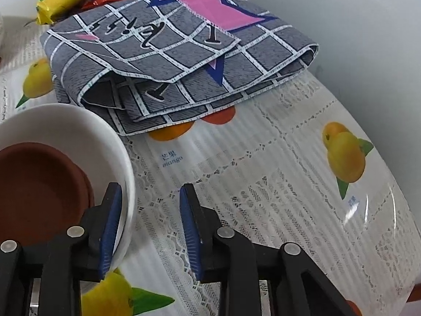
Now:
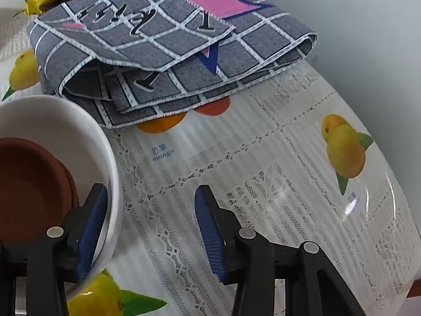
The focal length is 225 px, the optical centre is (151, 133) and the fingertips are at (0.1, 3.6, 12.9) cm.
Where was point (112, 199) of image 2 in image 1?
[127, 201]
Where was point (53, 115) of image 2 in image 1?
[70, 122]
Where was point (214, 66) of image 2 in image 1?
[220, 77]
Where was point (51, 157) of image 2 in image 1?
[69, 161]
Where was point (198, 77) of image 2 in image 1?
[205, 88]
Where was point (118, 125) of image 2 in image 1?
[131, 133]
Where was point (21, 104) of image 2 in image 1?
[39, 111]
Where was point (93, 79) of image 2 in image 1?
[106, 89]
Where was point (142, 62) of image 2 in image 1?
[153, 73]
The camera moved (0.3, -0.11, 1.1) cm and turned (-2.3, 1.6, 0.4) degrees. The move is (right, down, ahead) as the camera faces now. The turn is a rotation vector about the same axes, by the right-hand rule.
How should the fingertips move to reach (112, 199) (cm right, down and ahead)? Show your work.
Match in image 1: (127, 201)
Lens distortion: too large to triangulate
Estimated depth ~ 9.1 cm
Right of the camera = (x - centre x) * depth / focal length = (112 - 151) * 9.1 / 225 = -1.6 cm
Down from the camera = (y - centre y) * depth / focal length = (199 - 133) * 9.1 / 225 = 2.7 cm
Offset = (right, down, depth) - fingertips = (-1.6, 2.7, 9.1) - (0.1, 3.6, 12.9) = (-1.7, -0.9, -3.8) cm
If I closed now, would that point be between the fingertips? no
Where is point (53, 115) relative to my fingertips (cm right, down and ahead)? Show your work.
Match in image 1: (70, 122)
Lens distortion: too large to triangulate
Estimated depth ~ 12.4 cm
Right of the camera ~ -5.8 cm
Down from the camera ~ -1.1 cm
Offset = (right, down, depth) - fingertips = (-5.8, -1.1, 12.4) - (0.1, 3.6, 12.9) = (-5.9, -4.7, -0.5) cm
If I closed now, would that point be between the fingertips? no
